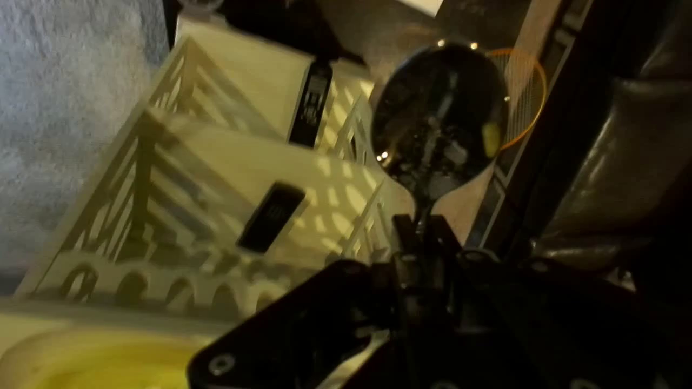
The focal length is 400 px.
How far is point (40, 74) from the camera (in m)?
1.266
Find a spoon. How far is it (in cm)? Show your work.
Pixel: (440, 109)
Opposite edges: (387, 173), (494, 65)
Span in pixels = sqrt((494 - 387)^2 + (173 - 65)^2) = 152 px
Physical span: about 4.8 cm
Distance = focal length * physical span / span in pixels = 400 * 4.8 / 152 = 12.6 cm
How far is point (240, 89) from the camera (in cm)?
86.0
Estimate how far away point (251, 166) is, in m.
0.610
